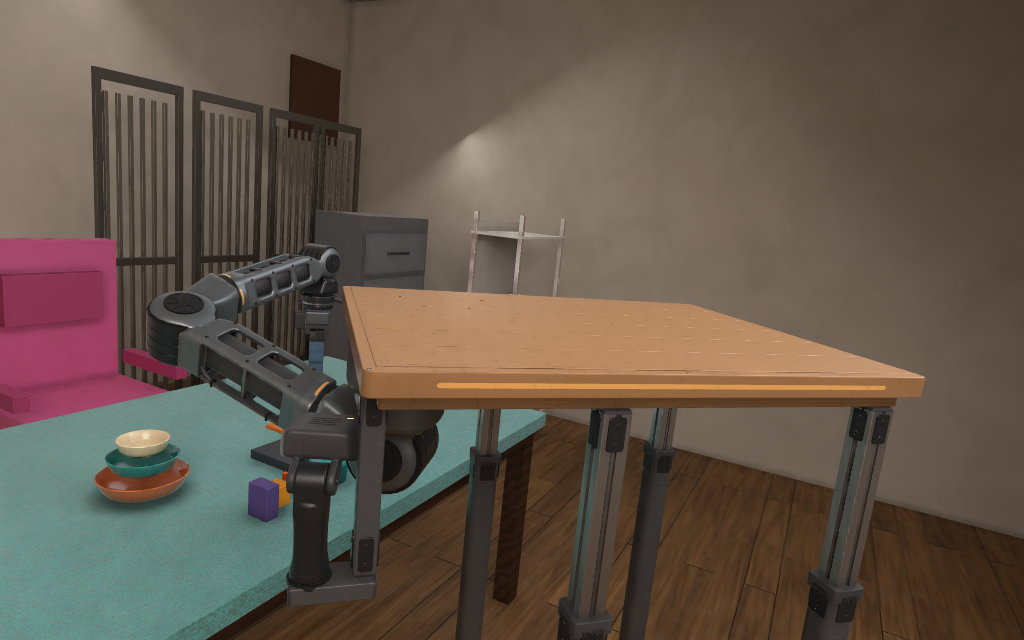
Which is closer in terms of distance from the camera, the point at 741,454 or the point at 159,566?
the point at 159,566

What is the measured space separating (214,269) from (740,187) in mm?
3576

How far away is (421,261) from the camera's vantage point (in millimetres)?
4437

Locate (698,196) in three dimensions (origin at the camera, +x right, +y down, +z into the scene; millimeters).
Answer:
(1189, -787, 3925)

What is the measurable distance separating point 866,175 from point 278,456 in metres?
3.423

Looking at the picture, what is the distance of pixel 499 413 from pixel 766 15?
3.458m

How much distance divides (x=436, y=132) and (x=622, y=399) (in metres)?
4.390

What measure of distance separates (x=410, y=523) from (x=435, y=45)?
3549mm

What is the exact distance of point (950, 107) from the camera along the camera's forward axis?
10.745ft

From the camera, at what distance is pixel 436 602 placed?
91.58 inches

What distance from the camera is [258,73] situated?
4.381m

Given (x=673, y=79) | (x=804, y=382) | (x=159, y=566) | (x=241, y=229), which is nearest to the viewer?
(x=804, y=382)

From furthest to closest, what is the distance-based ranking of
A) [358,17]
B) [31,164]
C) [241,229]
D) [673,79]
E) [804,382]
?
1. [358,17]
2. [241,229]
3. [673,79]
4. [31,164]
5. [804,382]

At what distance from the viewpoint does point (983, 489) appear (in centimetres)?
339.8

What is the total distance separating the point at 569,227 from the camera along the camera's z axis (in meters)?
4.357

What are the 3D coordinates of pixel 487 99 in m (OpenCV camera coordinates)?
(-0.181, -1.627, 4.543)

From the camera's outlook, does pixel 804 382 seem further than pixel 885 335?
No

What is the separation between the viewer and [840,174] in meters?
3.546

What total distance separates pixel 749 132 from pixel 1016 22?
1324 mm

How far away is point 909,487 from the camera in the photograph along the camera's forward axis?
3.563m

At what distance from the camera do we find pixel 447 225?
4829mm

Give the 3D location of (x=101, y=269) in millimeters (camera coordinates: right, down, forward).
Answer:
(-1773, -218, 2660)
